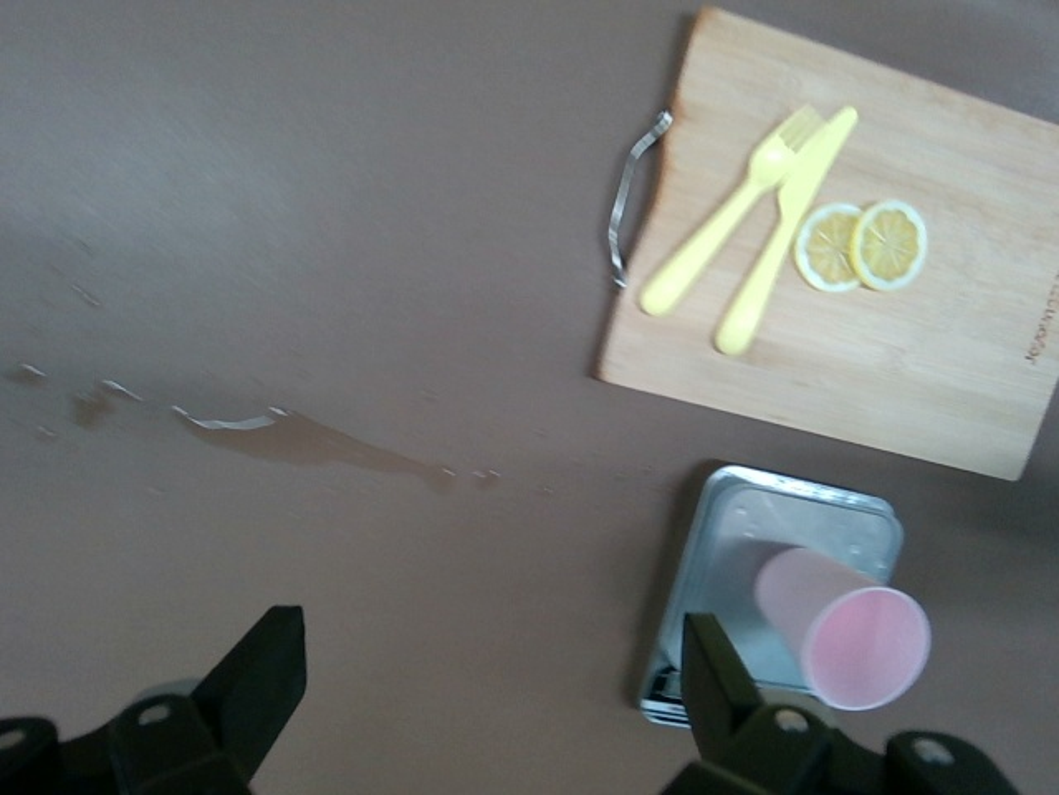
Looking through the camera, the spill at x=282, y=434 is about 42.5 cm away.
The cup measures 6.9 cm across.
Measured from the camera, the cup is 37.4 cm away.
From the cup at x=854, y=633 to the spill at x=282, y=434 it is 37.7 cm.
